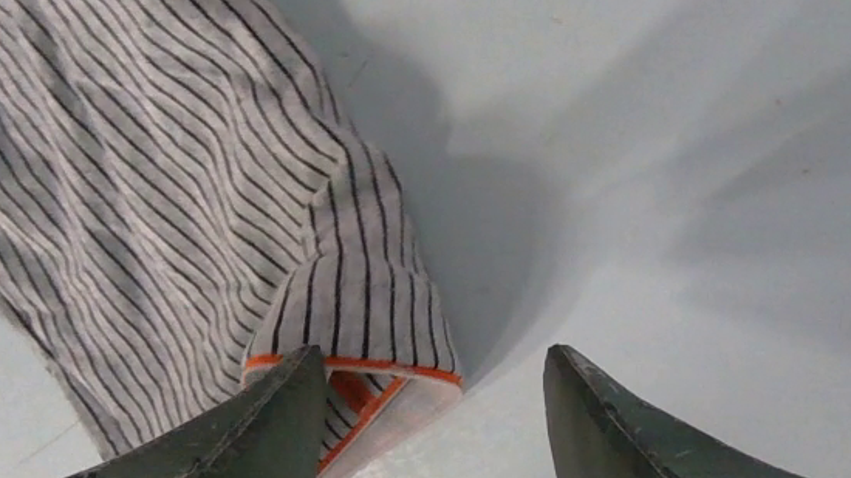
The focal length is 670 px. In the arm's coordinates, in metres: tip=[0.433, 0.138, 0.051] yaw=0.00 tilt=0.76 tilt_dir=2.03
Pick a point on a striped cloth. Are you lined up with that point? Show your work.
Striped cloth: at (92, 110)
Where the gripper would land, going straight down: (490, 315)
Offset right in the picture: about -0.138 m
Offset up in the picture: about 0.057 m
Picture right, in the arm's axes = (cos(yaw), sin(yaw)) = (cos(0.00), sin(0.00)) = (1.000, 0.000)
Picture up, in the arm's axes = (-sin(yaw), cos(yaw)) = (0.000, 1.000)
Move = offset right * picture right + offset up * picture up = -0.138 * (1.000, 0.000) + 0.057 * (0.000, 1.000) = (-0.138, 0.057) m
Target = tip + move = (0.433, 0.138) + (-0.138, 0.057) = (0.295, 0.195) m
Length of the move = sqrt((-0.138)^2 + 0.057^2) = 0.149 m
Lined up (within 0.02 m)? 0.149 >= 0.02, so no
